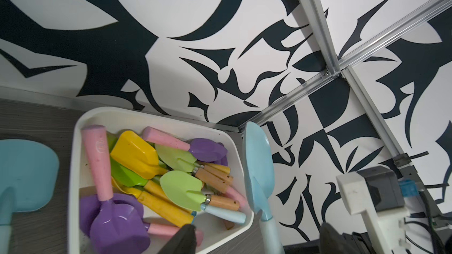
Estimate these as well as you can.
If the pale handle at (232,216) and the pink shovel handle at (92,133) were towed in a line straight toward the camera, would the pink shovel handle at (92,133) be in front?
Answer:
yes
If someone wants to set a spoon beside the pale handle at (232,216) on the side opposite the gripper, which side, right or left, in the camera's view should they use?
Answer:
left
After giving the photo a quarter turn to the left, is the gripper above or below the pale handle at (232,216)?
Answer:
above
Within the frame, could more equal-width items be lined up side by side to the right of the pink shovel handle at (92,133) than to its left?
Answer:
yes
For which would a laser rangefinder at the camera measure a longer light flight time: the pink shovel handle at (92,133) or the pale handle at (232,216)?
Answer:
the pale handle
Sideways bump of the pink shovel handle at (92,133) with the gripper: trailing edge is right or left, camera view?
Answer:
right
